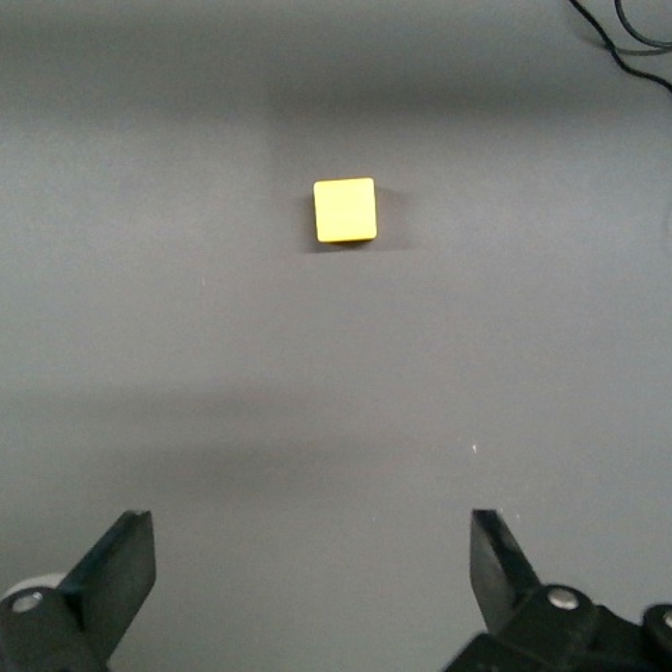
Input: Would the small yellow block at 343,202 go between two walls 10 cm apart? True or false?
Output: True.
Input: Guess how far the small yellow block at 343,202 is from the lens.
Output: Maybe 0.454 m.
